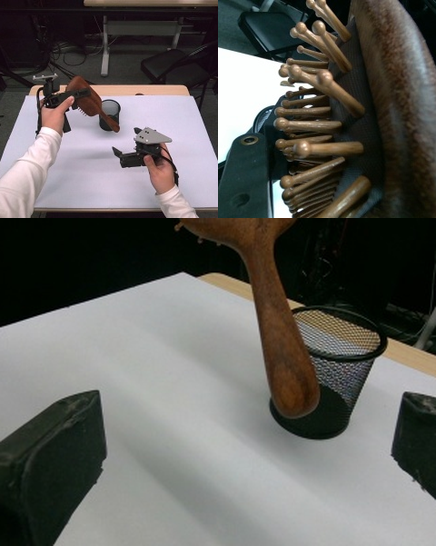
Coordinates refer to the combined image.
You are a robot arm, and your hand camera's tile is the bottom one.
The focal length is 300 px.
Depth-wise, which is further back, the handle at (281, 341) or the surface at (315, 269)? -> The surface at (315, 269).
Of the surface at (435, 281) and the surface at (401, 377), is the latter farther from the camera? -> Nope.
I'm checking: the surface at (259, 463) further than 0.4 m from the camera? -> Nope.
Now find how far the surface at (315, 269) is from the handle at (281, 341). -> 1.868 m.
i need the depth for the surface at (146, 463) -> 0.259 m.
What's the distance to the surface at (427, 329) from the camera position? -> 1.387 m.
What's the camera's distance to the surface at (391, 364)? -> 0.380 m.
